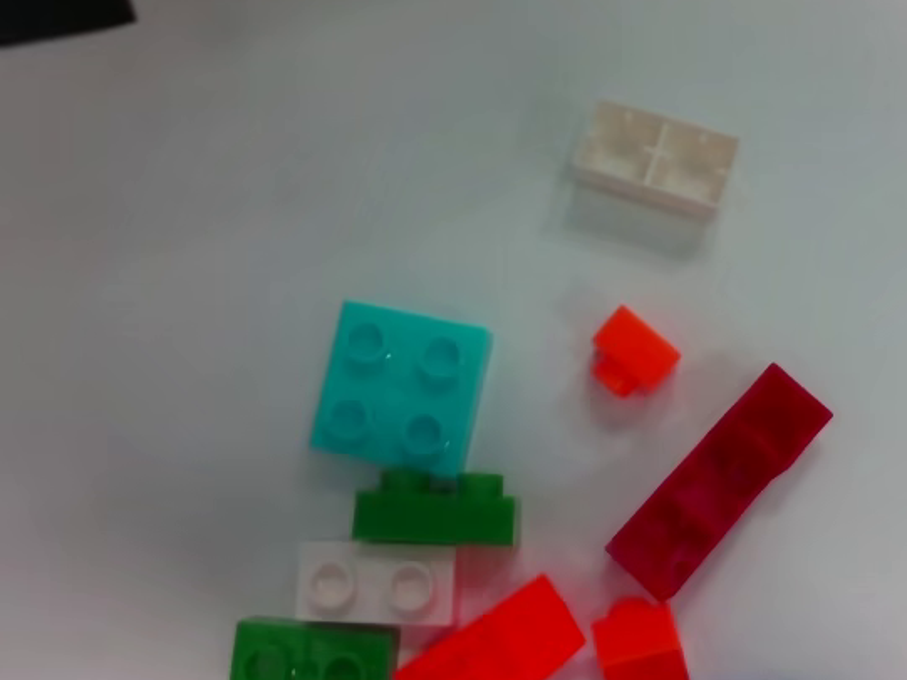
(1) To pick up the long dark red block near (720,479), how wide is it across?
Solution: 0.015 m.
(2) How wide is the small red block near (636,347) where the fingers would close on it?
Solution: 0.016 m.
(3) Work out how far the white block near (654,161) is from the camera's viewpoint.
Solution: 0.204 m.
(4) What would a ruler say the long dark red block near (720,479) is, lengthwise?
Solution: 0.048 m.
